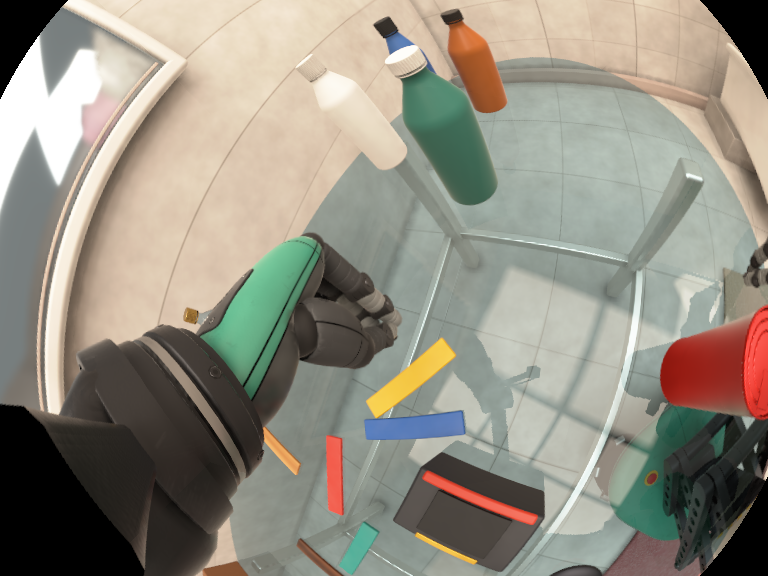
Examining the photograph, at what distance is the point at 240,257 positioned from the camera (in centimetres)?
67.2

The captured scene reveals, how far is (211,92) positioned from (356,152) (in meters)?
0.605

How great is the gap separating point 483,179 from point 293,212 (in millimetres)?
669

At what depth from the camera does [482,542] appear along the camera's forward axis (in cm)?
13.6

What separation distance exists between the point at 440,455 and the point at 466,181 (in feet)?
1.011

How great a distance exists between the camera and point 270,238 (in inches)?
29.13

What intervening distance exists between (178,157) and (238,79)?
0.972 ft

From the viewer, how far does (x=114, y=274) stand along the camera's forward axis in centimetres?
38.0

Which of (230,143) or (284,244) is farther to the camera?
(230,143)

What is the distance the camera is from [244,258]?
0.683 metres

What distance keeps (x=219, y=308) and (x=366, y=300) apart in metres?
0.100

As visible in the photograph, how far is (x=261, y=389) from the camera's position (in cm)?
6.8

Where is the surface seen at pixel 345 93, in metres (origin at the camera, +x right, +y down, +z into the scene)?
(-0.054, -0.272, 0.286)

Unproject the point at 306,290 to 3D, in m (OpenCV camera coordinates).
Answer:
(-0.033, 0.001, 0.105)

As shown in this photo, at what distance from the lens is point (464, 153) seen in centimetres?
23.4

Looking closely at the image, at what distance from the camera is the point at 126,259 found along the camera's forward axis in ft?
1.320

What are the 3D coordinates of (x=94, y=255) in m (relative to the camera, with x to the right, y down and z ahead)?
(-0.685, -0.077, 0.326)

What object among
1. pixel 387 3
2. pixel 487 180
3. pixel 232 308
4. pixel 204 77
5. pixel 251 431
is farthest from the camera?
pixel 387 3

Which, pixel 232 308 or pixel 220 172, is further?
pixel 220 172

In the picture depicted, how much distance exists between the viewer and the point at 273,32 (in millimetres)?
493

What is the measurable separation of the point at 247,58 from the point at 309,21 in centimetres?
33.7

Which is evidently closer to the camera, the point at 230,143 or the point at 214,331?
the point at 214,331

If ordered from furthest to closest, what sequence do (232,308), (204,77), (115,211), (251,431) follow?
1. (204,77)
2. (115,211)
3. (232,308)
4. (251,431)
